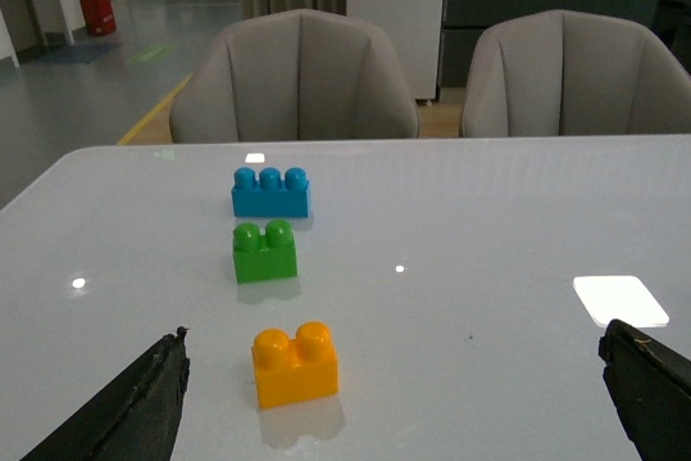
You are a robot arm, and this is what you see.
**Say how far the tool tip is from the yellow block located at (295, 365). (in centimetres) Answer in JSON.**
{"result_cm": 29.7}

